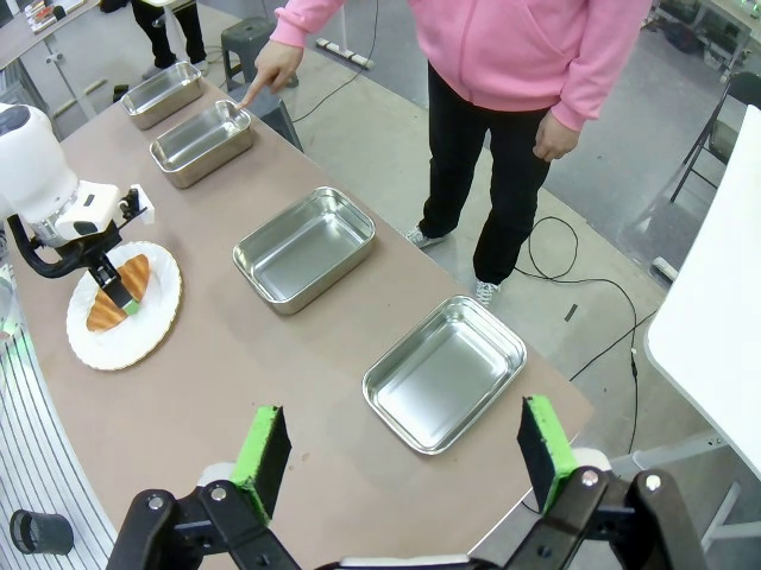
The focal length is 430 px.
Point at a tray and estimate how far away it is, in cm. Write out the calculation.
Pixel: (445, 373)
Opposite edges: (407, 335), (483, 410)
Span in the image = sqrt((483 - 407)**2 + (410 - 335)**2) = 107 px
True span ~ 13.2 cm
Distance = focal length * true span / span in the image = 430 * 13.2 / 107 = 53.0 cm
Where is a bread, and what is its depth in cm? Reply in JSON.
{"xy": [107, 315], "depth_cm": 56.7}
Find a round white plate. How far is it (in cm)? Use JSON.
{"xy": [114, 349], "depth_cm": 55.6}
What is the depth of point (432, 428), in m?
0.514
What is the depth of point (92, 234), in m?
0.454
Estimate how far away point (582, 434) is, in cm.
134.8
